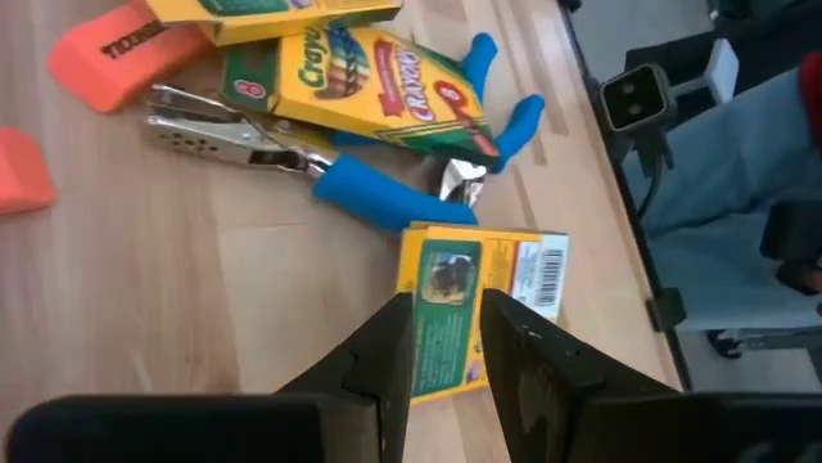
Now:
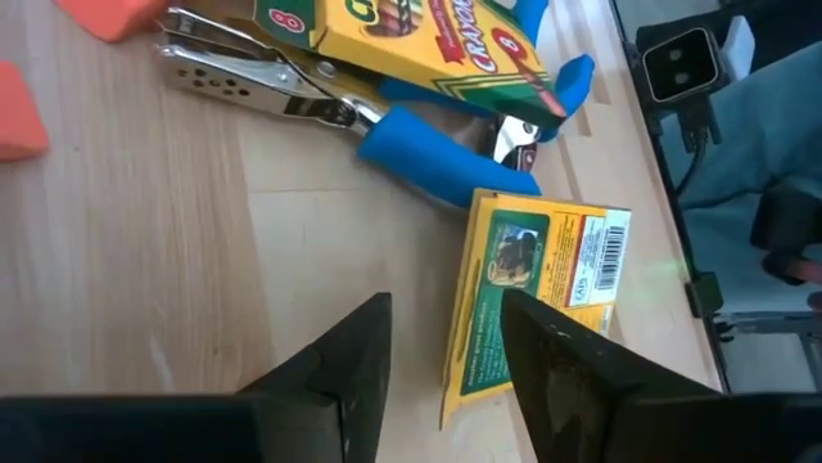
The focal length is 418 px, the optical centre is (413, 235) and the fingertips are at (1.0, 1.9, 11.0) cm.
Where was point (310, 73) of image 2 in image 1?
[270, 130]
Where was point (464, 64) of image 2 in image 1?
[402, 117]
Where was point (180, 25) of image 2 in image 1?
[162, 98]
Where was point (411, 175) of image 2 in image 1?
[360, 210]
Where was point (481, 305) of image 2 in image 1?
[419, 321]
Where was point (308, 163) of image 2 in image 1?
[270, 203]
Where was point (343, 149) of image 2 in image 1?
[300, 190]
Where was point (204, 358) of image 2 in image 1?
[178, 366]
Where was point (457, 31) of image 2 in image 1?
[400, 87]
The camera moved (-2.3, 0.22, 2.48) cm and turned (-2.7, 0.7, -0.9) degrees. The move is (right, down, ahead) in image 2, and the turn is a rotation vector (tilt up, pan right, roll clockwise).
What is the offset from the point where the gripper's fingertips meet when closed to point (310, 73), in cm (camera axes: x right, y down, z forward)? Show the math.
In image 1: (270, 130)
Lens distortion: small
With the camera's turn undone = (270, 130) rotated by (2.7, -0.7, 0.9) degrees = (264, 106)
Shift in x = 264 - 310 = -46 px
Pixels from centre = 264 - 413 = -149 px
Depth = (focal length · move right - pixels from centre · move ahead) / shift = (418 · (-2.3) - (-149) · 2.48) / (-46) = (-961.4 - (-369.52)) / (-46) = -591.88 / (-46) = 12.9 cm
Right of the camera = (x - centre x) · depth / focal length = (310 - 413) · 12.9 / 418 = -3.2 cm
Down from the camera = (y - centre y) · depth / focal length = (73 - 235) · 12.9 / 418 = -5.0 cm
Offset = (right, down, depth) - fingertips = (-3.2, -5.0, 12.9) - (1.0, 1.9, 11.0) = (-4.2, -6.9, 1.9) cm
Between the fingers? no
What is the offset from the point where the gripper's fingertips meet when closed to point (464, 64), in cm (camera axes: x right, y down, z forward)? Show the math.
In image 1: (402, 117)
Lens distortion: small
With the camera's turn undone = (402, 117) rotated by (2.7, -0.7, 0.9) degrees = (399, 95)
Shift in x = 399 - 464 = -65 px
Pixels from centre = 399 - 413 = -14 px
Depth = (focal length · move right - pixels from centre · move ahead) / shift = (418 · (-2.3) - (-14) · 2.48) / (-65) = (-961.4 - (-34.72)) / (-65) = -926.68 / (-65) = 14.3 cm
Right of the camera = (x - centre x) · depth / focal length = (464 - 413) · 14.3 / 418 = 1.7 cm
Down from the camera = (y - centre y) · depth / focal length = (64 - 235) · 14.3 / 418 = -5.9 cm
Offset = (right, down, depth) - fingertips = (1.7, -5.9, 14.3) - (1.0, 1.9, 11.0) = (0.7, -7.8, 3.3) cm
Between the fingers? no
